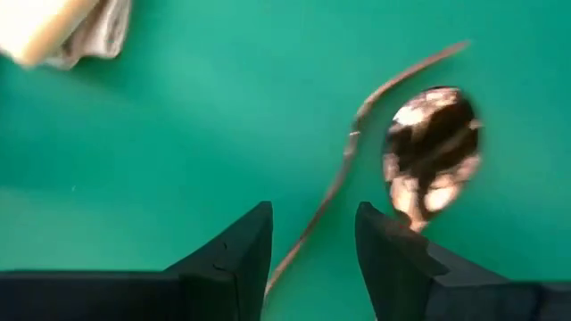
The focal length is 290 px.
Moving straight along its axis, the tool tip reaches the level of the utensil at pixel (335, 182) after 3.2 cm.
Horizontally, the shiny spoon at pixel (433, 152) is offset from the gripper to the right.
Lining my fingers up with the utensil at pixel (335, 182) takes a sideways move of 1.3 cm to the right.
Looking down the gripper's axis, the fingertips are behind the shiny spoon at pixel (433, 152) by 1.4 cm.
